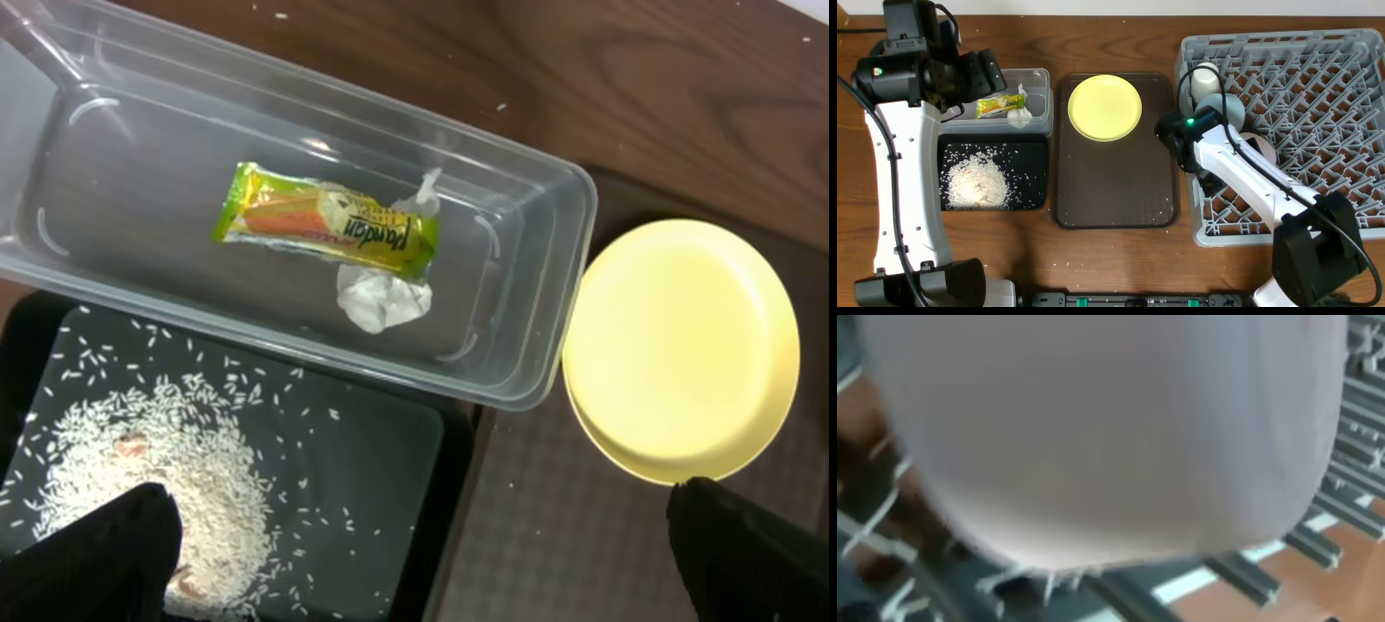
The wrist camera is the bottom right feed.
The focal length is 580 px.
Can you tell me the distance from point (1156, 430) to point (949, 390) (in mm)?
29

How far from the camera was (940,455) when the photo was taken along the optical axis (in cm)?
8.3

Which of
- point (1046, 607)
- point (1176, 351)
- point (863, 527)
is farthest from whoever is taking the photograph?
point (1046, 607)

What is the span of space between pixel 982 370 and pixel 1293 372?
0.146 ft

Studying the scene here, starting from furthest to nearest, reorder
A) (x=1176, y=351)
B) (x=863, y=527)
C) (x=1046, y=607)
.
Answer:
(x=1046, y=607)
(x=863, y=527)
(x=1176, y=351)

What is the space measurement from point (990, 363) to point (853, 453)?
128 millimetres

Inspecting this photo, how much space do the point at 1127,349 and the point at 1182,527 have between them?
30mm

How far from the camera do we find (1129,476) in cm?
8.3

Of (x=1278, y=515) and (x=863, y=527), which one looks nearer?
(x=1278, y=515)

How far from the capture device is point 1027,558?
0.307 ft

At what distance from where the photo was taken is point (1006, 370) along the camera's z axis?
0.08m

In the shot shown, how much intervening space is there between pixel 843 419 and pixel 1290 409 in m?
0.14

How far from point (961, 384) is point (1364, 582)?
26.46 inches

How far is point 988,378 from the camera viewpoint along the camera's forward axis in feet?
0.25

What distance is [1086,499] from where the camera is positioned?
8.5cm

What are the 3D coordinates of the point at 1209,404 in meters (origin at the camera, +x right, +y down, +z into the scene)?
(0.013, -0.009, 0.077)

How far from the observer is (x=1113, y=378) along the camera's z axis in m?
0.08

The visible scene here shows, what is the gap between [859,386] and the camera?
0.577ft

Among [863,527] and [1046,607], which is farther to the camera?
[1046,607]

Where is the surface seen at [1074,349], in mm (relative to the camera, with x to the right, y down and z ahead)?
(-5, -16, 75)

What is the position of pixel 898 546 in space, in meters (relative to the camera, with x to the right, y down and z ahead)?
(-0.073, 0.027, 0.202)

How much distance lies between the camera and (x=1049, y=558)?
9.3 cm

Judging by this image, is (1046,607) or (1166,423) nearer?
(1166,423)
